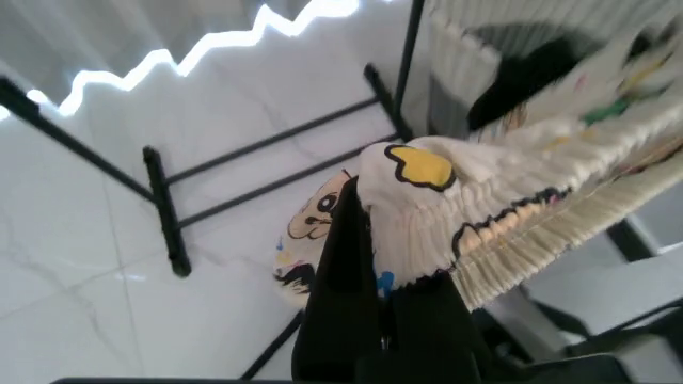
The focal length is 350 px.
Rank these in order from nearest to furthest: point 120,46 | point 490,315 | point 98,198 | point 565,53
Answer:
point 565,53 < point 490,315 < point 98,198 < point 120,46

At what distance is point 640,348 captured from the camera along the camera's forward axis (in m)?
0.354

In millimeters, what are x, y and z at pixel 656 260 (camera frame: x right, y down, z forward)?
(833, 164, 901)

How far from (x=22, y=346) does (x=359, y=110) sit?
3.480 ft

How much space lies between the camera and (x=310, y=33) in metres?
1.201

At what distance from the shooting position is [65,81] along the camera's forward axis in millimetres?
1116

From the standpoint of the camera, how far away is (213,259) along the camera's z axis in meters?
0.915

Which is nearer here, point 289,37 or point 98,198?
point 98,198

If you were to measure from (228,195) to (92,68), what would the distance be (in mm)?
669

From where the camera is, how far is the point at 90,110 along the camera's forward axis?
108.4 cm

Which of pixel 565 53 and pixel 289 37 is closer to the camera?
pixel 565 53

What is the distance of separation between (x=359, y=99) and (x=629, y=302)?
0.910m

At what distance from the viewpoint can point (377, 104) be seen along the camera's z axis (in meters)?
1.093

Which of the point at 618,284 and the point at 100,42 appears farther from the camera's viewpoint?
the point at 100,42

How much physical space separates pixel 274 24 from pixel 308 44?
149 millimetres

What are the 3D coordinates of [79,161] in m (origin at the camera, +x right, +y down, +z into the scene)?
(-0.765, -0.107, 1.021)

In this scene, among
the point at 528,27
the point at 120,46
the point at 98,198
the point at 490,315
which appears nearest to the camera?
the point at 490,315

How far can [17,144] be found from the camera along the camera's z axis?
103.7cm

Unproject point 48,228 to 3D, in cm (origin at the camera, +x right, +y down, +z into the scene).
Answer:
(-79.0, 8.5, 94.4)

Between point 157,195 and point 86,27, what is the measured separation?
709 millimetres

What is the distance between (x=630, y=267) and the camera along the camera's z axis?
35.31 inches

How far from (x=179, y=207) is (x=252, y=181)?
211 millimetres

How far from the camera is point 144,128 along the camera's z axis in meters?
1.065
